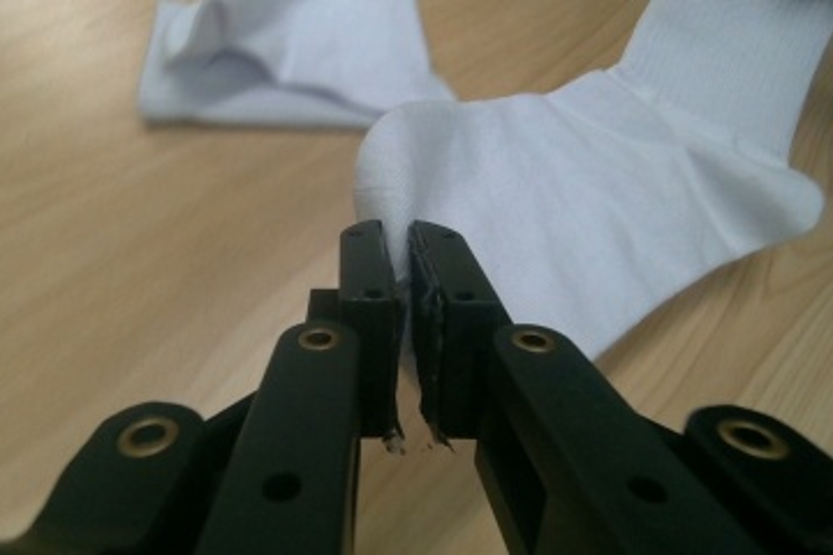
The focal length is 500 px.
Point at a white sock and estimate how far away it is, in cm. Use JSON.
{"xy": [255, 63], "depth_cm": 21.4}
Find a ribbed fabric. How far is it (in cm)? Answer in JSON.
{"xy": [723, 56], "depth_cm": 20.2}
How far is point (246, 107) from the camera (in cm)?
20.7
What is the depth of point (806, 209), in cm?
17.1
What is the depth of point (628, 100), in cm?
20.1
